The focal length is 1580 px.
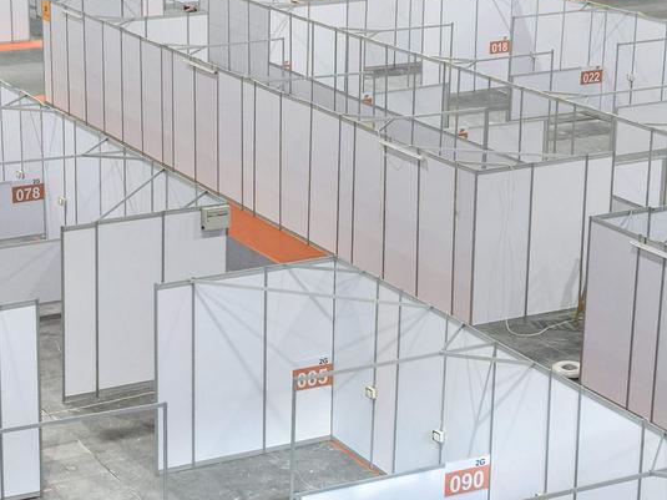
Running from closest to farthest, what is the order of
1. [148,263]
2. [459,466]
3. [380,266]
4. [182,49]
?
[459,466]
[148,263]
[380,266]
[182,49]

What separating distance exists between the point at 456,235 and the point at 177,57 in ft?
26.0

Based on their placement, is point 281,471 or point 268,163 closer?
point 281,471

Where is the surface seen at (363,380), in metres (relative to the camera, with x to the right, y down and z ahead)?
(0.35, 1.55, 18.81)

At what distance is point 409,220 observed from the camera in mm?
23120

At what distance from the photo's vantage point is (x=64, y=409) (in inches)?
786

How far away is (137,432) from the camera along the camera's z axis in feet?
64.0

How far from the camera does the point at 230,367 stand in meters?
18.6

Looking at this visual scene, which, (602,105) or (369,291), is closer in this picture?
(369,291)

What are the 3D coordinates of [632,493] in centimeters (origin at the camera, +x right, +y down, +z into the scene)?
(284, 231, 1530)

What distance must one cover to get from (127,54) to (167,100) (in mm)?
1588

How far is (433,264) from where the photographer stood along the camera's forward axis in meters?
22.8

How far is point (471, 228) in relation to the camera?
21.9 metres

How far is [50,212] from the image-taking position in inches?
950

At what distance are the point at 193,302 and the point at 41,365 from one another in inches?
162

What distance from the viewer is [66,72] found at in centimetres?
3162

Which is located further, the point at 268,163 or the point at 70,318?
the point at 268,163

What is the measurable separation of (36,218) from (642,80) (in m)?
13.4

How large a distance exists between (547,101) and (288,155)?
4.71m

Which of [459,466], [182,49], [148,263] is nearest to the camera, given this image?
[459,466]

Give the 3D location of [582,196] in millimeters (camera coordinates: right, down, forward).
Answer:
(3515, -762, 22565)

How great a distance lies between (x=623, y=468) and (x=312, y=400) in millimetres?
4739

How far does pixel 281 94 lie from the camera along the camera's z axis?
2555cm
